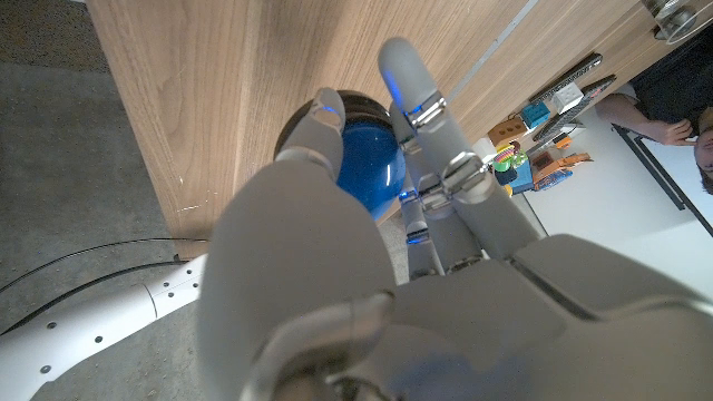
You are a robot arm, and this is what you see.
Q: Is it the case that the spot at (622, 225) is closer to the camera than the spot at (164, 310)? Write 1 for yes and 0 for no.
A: 0
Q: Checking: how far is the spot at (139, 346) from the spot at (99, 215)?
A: approx. 41.9 cm
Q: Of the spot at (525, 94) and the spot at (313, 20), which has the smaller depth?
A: the spot at (313, 20)
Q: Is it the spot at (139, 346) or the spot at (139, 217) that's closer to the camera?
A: the spot at (139, 346)
